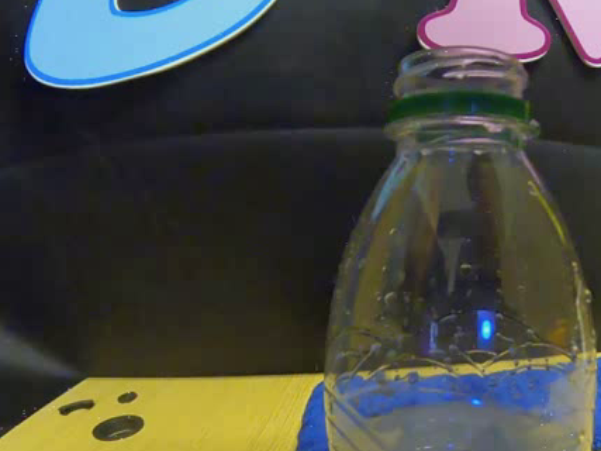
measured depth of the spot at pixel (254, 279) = 17 inches
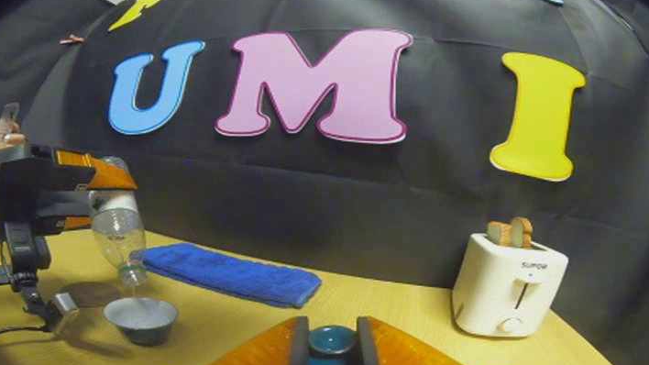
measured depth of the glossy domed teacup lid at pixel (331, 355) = 4 inches
